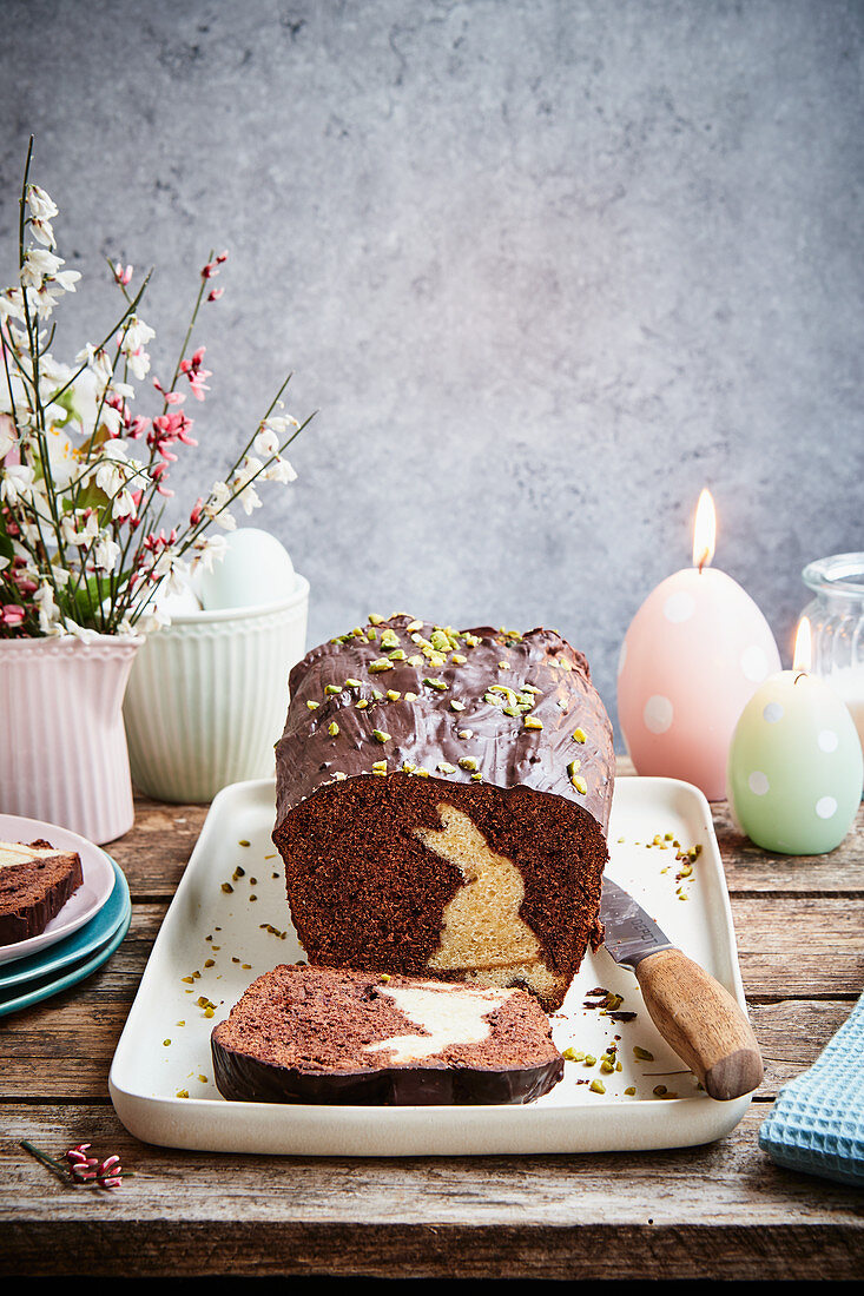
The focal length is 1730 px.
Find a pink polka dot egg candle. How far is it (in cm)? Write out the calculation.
Pixel: (693, 669)
Edge pixels: (674, 778), (708, 493)
Span in pixels = sqrt((708 - 674)^2 + (778 - 493)^2) = 287 px
Real span: about 12.7 cm
Distance = focal length * real span / span in pixels = 1730 * 12.7 / 287 = 76.6 cm
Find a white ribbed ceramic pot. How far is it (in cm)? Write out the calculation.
Pixel: (211, 698)
Edge pixels: (144, 791), (299, 575)
Span in pixels = sqrt((299 - 144)^2 + (791 - 575)^2) = 266 px
Real span: about 11.6 cm
Distance = focal length * real span / span in pixels = 1730 * 11.6 / 266 = 75.4 cm
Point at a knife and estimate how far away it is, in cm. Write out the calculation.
Pixel: (684, 999)
Edge pixels: (604, 878), (751, 1090)
Span in pixels = sqrt((751 - 604)^2 + (1090 - 878)^2) = 258 px
Real span: about 8.4 cm
Distance = focal length * real span / span in pixels = 1730 * 8.4 / 258 = 56.3 cm
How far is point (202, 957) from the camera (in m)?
0.64
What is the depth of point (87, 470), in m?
0.64
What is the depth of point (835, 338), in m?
0.97
